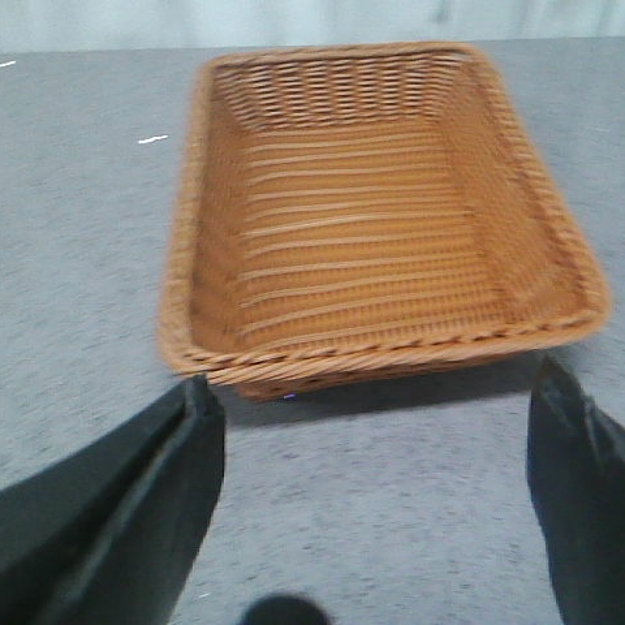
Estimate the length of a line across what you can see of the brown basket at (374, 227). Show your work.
True span ≈ 24.1 cm
Opposite edges: (172, 238), (549, 178)
Apparent span = sqrt((549 - 172)^2 + (238 - 178)^2) = 382 px
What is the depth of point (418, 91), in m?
0.568
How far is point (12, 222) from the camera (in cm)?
48.4
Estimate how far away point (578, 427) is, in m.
0.096
